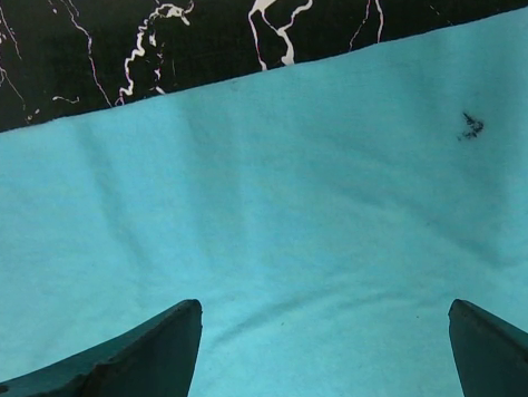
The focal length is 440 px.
the cloth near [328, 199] L-R distance from jaws (cm): 0.2 right
forward gap from the jaw tips along the gripper's pointing direction to the cloth (cm): 7.2
